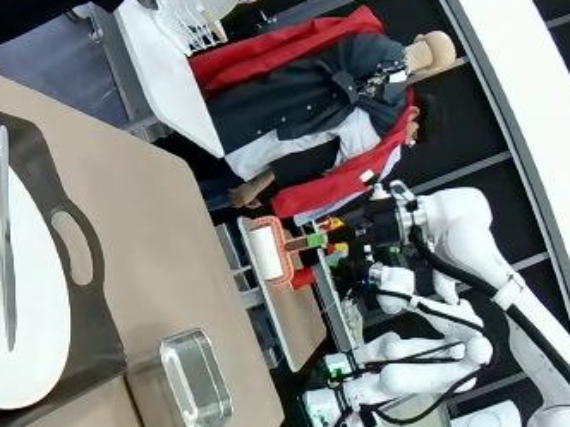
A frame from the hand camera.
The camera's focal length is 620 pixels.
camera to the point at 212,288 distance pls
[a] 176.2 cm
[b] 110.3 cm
b

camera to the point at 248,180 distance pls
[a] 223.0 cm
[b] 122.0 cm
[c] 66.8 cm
a

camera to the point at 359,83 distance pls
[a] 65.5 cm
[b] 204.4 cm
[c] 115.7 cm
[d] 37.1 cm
b

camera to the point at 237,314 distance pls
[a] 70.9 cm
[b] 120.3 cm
b

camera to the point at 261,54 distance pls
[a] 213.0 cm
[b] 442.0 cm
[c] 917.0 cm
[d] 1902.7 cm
a

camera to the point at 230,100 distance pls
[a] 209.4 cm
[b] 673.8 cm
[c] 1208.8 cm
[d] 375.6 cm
a

